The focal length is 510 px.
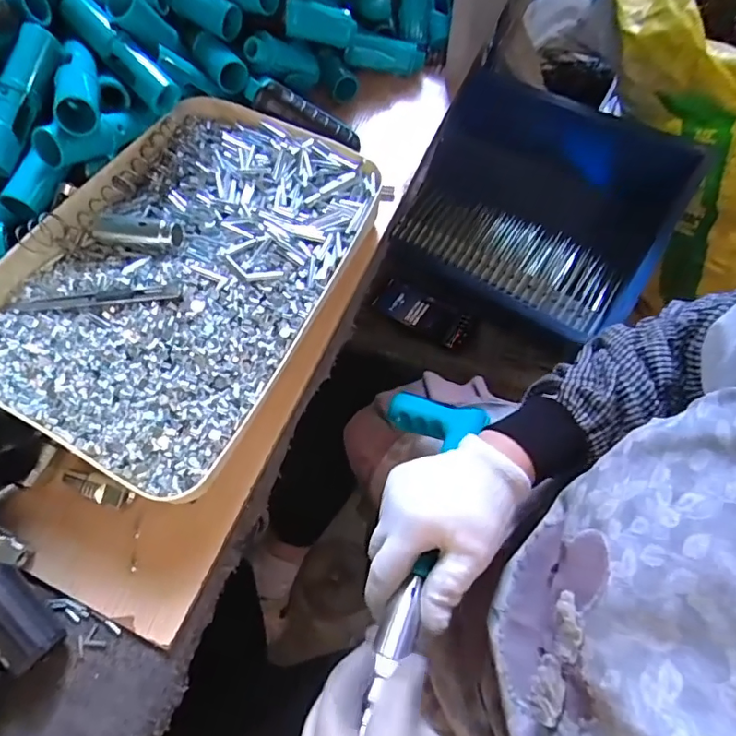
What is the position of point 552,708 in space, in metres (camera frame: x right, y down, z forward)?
(0.099, 0.183, 0.280)

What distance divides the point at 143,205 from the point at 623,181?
621 mm

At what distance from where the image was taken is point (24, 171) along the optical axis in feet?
1.27

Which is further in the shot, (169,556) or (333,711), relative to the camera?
(169,556)

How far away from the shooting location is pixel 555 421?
39.0cm

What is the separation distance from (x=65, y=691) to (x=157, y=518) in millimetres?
111

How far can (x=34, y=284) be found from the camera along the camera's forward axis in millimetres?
392

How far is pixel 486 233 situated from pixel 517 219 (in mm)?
52

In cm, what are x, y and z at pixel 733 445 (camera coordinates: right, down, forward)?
(16.9, 3.6, 24.3)

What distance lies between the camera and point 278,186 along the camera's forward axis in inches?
17.18

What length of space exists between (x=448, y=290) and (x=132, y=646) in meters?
0.58

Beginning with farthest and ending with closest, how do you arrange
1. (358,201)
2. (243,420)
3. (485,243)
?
(485,243) > (358,201) > (243,420)

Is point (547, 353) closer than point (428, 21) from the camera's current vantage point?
No

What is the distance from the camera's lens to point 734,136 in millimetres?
604

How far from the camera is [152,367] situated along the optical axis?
0.35 metres

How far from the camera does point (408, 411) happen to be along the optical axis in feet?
1.69

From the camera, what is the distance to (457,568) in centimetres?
33.3

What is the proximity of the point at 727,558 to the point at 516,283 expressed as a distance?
520 millimetres

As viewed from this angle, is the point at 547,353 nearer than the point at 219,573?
No

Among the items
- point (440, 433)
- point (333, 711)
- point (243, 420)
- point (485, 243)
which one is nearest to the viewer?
point (333, 711)

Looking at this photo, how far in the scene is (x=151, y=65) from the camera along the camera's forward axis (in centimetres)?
42.6

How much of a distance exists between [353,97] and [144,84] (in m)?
0.21

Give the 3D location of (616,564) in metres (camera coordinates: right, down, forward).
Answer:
(0.125, 0.099, 0.263)
